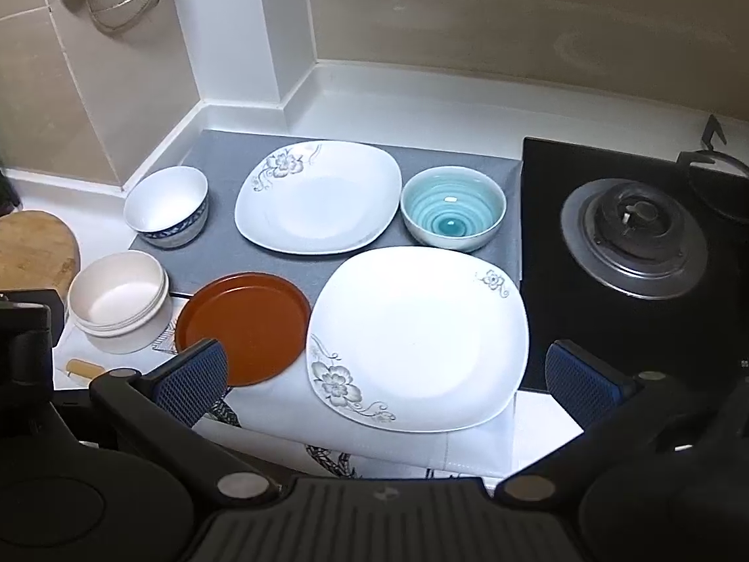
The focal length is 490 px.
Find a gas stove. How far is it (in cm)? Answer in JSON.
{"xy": [639, 241], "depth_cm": 53.3}
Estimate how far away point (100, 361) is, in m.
0.472
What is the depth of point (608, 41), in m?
0.669
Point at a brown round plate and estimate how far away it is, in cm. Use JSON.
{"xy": [243, 327], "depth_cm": 51.1}
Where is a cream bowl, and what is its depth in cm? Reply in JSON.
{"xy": [118, 302], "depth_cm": 53.0}
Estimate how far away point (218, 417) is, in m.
0.432
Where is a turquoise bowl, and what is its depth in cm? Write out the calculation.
Pixel: (453, 208)
Edges: (401, 200), (505, 214)
Size in the image = sqrt((505 - 401)^2 + (214 - 200)^2) = 105 px
True size ≈ 12.6 cm
Distance = focal length * true size / size in the image = 490 * 12.6 / 105 = 58.8 cm
